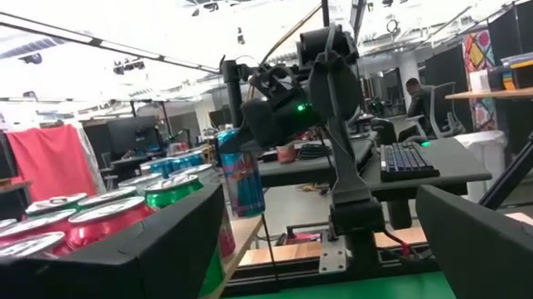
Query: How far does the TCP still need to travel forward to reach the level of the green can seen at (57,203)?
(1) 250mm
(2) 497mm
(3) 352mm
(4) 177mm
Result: (4)
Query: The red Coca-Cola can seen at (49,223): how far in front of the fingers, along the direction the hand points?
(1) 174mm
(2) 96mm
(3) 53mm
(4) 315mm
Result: (2)
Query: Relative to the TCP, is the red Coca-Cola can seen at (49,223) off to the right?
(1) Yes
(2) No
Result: (2)
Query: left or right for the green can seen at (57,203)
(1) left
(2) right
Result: (1)
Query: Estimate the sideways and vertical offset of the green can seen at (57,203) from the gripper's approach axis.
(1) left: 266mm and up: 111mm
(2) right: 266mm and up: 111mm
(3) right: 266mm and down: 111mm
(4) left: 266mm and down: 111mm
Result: (4)
